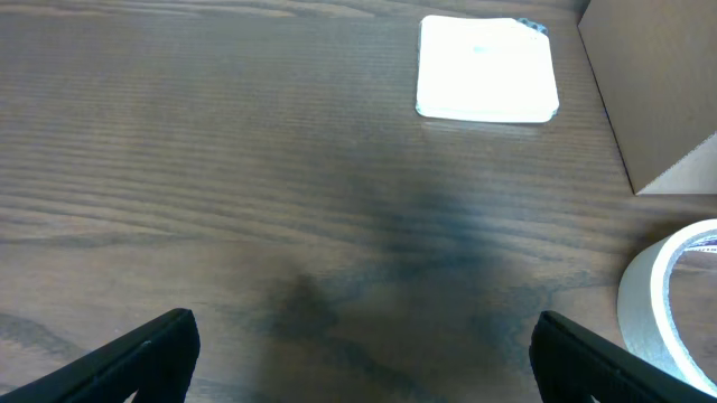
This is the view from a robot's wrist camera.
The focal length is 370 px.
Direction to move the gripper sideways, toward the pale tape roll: right.
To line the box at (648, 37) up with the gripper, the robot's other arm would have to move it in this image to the left.
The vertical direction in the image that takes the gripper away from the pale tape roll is up.
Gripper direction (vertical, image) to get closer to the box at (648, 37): up.
